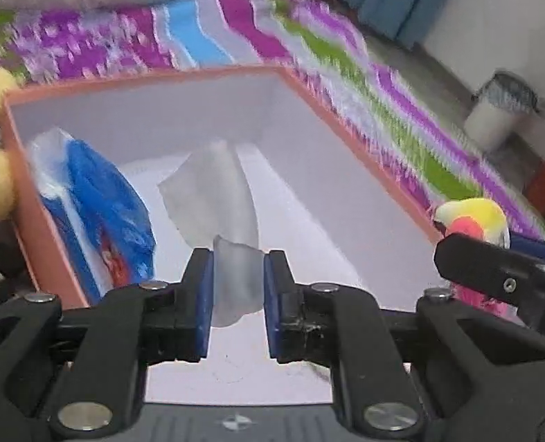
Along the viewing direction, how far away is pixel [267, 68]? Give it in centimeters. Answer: 54 centimeters
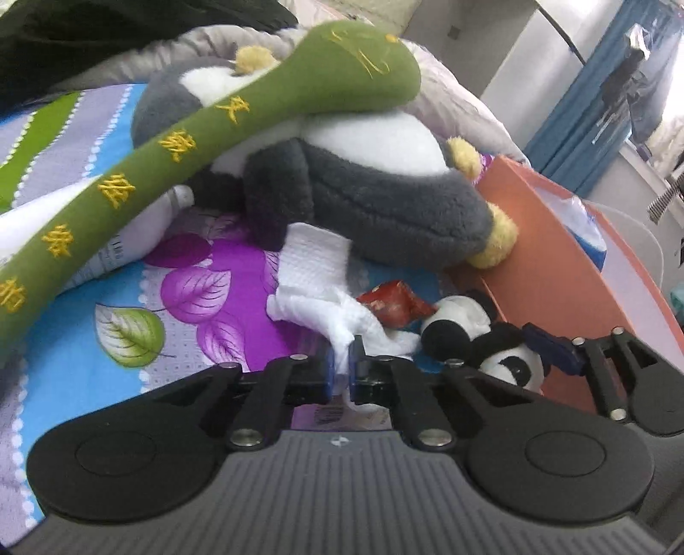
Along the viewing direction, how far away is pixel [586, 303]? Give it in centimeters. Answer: 17 centimeters
